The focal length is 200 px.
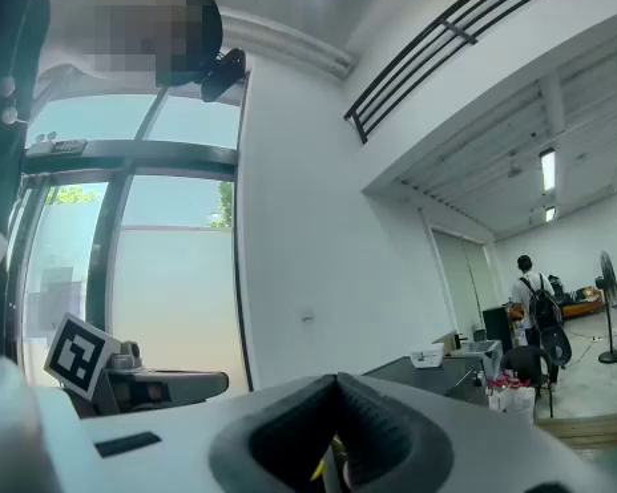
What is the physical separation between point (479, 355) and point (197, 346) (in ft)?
7.698

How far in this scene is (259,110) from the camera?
179.9cm

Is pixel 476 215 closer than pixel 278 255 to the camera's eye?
No

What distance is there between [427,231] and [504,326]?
1926 millimetres

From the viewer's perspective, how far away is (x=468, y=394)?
1.493ft

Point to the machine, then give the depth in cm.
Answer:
[493,356], 123.6 cm

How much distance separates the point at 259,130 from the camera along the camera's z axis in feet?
5.545

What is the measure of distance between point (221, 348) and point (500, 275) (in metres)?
5.575

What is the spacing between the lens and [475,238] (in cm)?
345.6

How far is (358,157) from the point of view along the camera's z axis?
2019mm

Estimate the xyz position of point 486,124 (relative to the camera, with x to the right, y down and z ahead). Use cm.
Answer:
(159.1, -123.7, 133.9)

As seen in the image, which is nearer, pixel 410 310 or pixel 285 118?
pixel 410 310

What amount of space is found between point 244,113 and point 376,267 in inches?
75.94

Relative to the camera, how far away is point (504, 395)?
728 millimetres

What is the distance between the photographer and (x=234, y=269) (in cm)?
140.8

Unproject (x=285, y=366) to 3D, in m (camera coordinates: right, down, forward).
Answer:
(-0.151, 0.684, 1.035)

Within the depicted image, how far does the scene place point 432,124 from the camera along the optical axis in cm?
126.4

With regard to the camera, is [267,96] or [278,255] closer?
[278,255]
